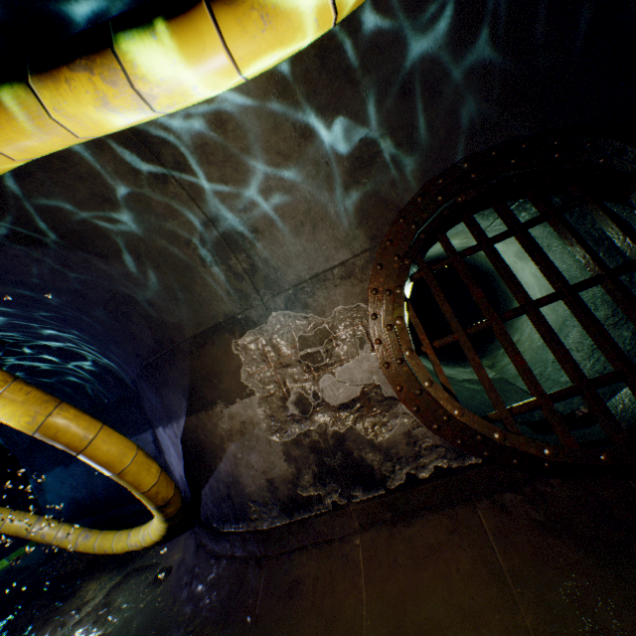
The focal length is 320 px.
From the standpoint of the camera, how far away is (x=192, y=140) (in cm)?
275

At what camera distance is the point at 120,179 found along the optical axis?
2.87 metres

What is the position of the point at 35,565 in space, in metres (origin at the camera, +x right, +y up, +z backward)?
(-7.40, -6.49, -8.32)

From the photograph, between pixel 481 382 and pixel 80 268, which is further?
pixel 80 268

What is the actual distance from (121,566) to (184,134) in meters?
7.27

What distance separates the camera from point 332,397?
12.0ft

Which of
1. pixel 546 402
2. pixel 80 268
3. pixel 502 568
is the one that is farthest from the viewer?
pixel 80 268

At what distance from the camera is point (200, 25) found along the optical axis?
1.40 metres

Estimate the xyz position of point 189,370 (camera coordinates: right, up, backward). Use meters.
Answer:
(-1.65, -0.67, -4.07)

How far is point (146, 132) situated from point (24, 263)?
219 cm

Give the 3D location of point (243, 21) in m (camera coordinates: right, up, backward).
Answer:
(-0.32, 1.30, -1.40)

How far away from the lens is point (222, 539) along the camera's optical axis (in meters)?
4.21

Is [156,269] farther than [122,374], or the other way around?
[122,374]

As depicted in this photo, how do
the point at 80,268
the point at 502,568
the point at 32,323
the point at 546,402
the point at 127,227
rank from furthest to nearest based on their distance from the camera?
the point at 32,323
the point at 80,268
the point at 127,227
the point at 502,568
the point at 546,402

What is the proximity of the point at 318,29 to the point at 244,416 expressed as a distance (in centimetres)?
364

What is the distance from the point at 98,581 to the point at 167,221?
265 inches

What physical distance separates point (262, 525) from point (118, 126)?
13.8 ft

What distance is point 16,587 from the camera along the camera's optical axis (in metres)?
7.49

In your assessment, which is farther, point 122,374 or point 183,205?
point 122,374

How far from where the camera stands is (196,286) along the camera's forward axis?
145 inches

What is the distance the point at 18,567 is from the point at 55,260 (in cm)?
969

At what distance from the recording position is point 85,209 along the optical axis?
3018 mm

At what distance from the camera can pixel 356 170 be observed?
122 inches
